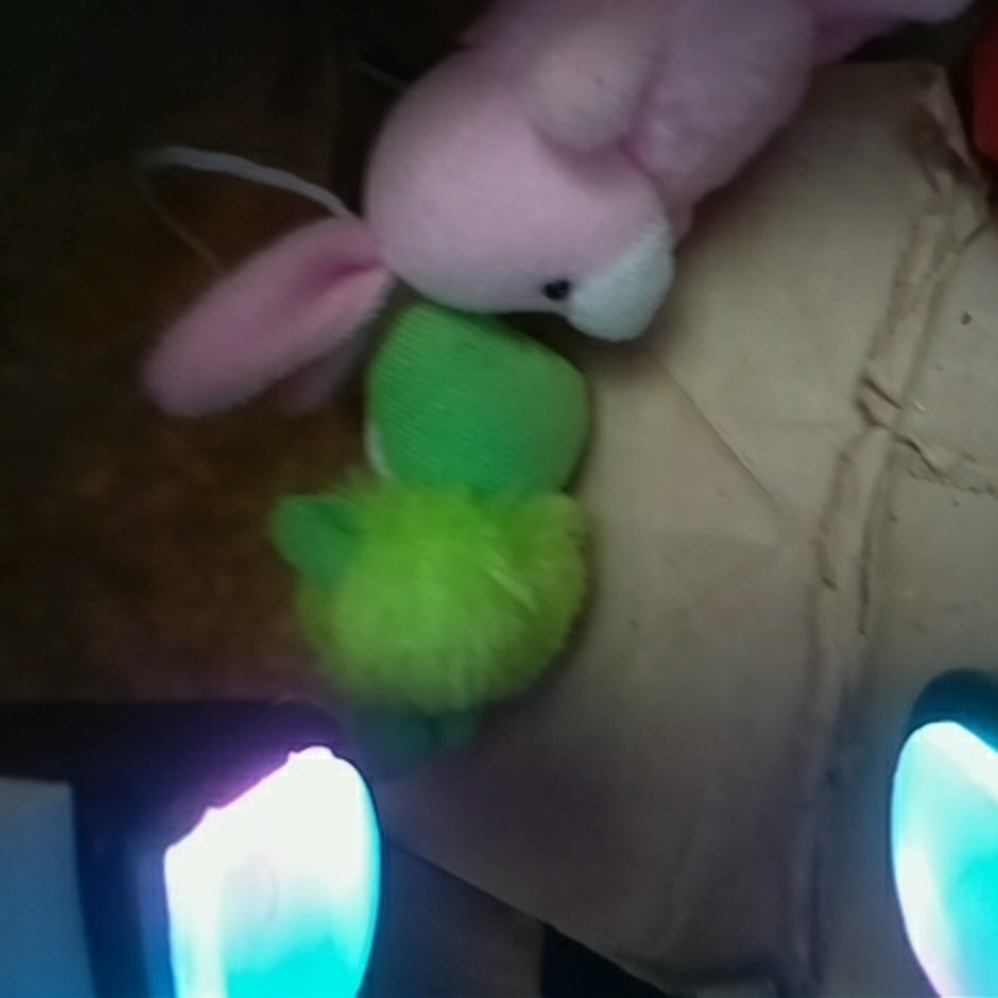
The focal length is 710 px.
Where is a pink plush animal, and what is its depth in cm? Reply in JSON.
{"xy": [540, 167], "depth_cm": 8.7}
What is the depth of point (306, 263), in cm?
9.3
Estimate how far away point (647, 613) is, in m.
0.128
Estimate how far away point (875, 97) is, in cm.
11.5
